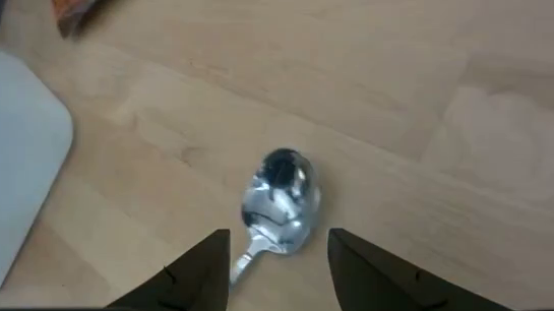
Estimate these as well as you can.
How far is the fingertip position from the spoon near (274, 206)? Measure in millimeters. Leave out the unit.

33

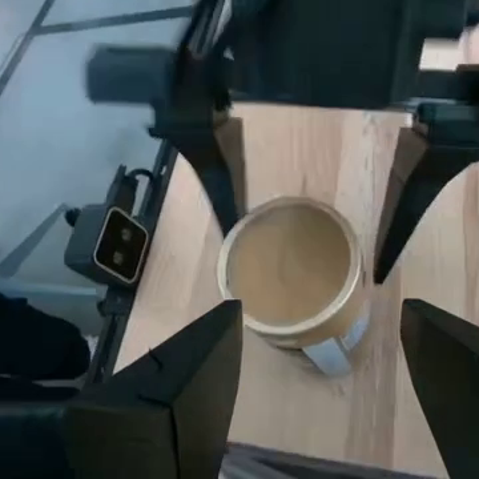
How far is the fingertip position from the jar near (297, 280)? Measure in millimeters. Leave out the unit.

66

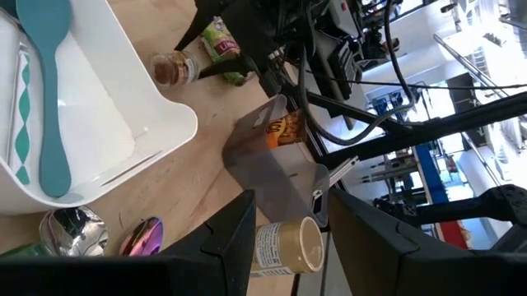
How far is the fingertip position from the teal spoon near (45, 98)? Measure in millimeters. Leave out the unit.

211

